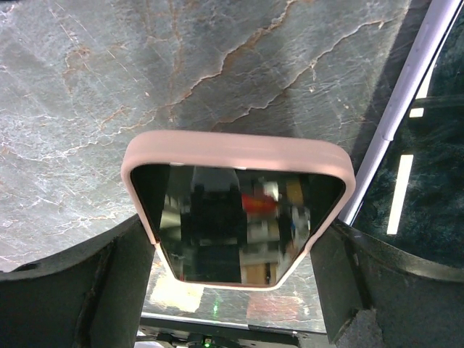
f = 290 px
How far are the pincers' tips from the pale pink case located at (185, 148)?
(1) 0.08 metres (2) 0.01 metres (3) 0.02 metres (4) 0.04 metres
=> 1
